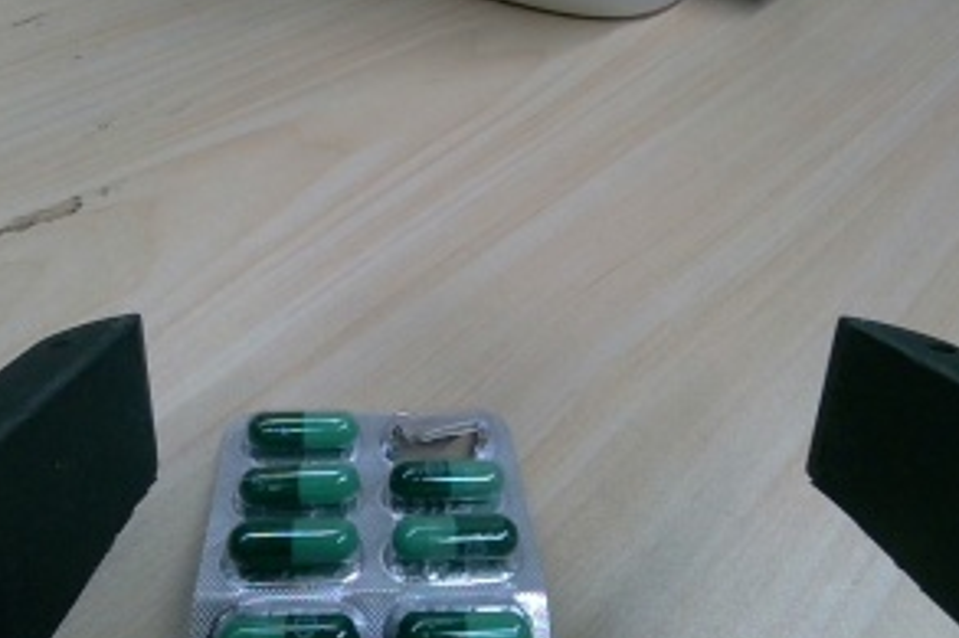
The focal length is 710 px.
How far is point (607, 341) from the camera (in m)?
0.170
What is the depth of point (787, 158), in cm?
21.6
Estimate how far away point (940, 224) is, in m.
0.204
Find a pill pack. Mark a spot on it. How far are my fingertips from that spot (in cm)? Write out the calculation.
Where the fingertips would meet: pixel (479, 342), depth ≈ 11.4 cm
Pill pack: pixel (374, 577), depth ≈ 12.0 cm
Ahead = object depth - fingertip depth = 12.0 - 11.4 = 0.6 cm
Right of the fingertips ≈ -1.7 cm
Down from the fingertips ≈ 4.0 cm
Total distance = √(ahead² + right² + down²) = √(0.6² + (-1.7)² + 4.0²) = 4.4 cm
